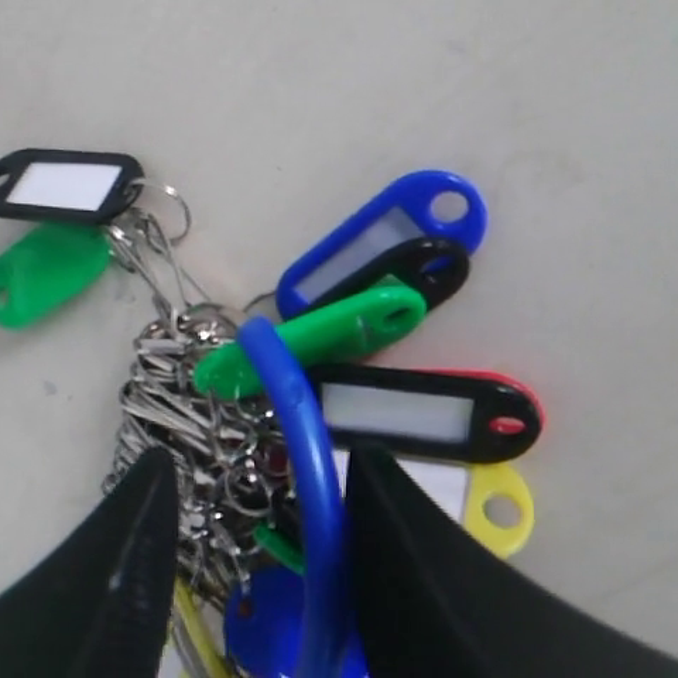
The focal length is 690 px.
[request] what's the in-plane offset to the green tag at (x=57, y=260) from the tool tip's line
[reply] left by 2.0 inches, then up by 0.8 inches
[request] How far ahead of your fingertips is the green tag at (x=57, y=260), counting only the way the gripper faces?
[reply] 2.9 inches
